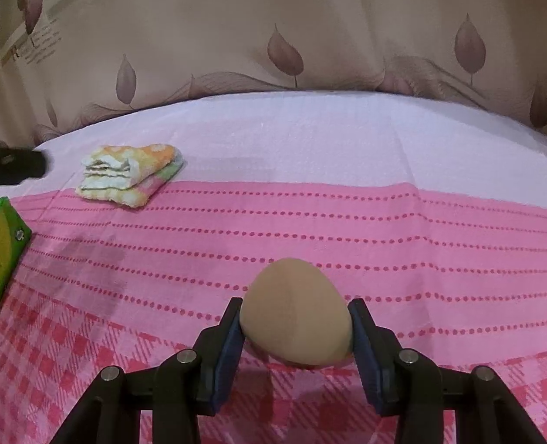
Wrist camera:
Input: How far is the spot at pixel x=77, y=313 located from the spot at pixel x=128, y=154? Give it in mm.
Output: Best guess: 150 millimetres.
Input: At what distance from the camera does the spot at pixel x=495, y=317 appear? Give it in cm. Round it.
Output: That's 10 centimetres.
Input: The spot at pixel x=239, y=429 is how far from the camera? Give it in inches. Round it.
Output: The depth is 4 inches.
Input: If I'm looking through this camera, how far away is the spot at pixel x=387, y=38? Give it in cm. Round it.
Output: Depth: 26 centimetres.
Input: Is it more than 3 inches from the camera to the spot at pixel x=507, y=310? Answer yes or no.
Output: yes
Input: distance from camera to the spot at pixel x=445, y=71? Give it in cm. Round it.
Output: Close to 28 centimetres.
